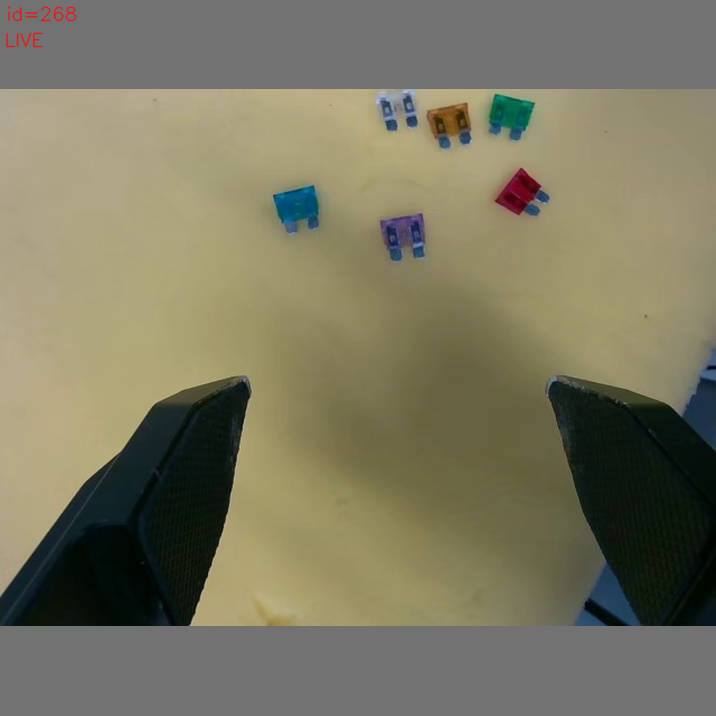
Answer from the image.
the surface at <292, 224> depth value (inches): 7.5
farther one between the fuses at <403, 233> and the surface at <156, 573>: fuses at <403, 233>
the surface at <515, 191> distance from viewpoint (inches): 7.5
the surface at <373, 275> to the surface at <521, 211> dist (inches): 2.8
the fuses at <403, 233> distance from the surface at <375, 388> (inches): 2.7
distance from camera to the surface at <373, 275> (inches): 7.5
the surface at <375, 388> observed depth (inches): 6.8
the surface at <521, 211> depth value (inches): 7.5
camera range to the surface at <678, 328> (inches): 6.9
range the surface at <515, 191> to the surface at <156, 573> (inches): 7.5
